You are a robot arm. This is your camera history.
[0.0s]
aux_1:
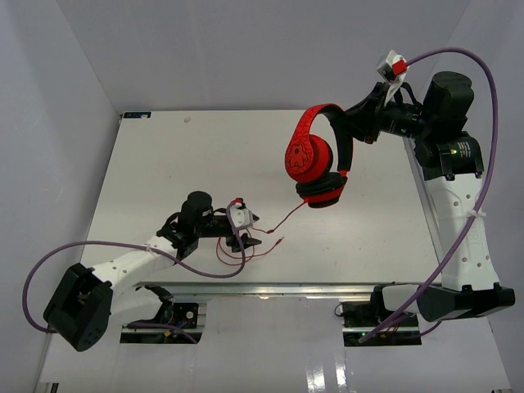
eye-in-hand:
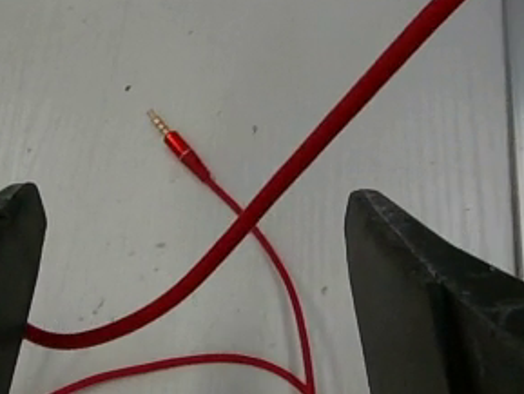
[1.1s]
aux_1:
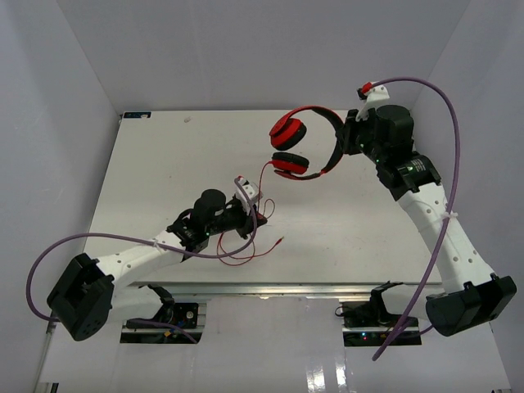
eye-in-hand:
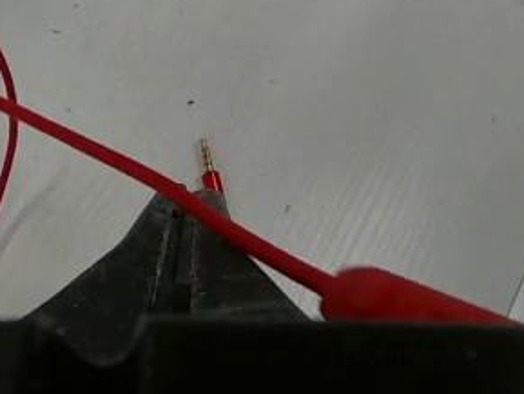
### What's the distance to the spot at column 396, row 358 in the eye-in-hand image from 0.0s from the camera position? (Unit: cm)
11.1

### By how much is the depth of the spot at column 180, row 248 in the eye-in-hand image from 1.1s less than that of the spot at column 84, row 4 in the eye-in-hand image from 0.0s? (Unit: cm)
21.1

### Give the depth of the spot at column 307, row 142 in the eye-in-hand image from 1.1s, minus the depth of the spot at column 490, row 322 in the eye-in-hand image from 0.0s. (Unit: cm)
22.1

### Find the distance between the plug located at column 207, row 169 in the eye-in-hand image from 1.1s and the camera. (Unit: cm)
28.8

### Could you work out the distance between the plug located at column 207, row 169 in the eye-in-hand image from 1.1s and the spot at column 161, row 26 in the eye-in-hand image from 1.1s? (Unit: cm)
6.6

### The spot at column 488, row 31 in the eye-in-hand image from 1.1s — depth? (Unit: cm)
33.7

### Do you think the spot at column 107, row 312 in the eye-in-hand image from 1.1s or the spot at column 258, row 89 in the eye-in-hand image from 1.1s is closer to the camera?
spot at column 107, row 312 in the eye-in-hand image from 1.1s

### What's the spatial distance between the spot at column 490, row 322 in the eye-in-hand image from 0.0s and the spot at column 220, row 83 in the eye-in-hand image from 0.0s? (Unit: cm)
23.4

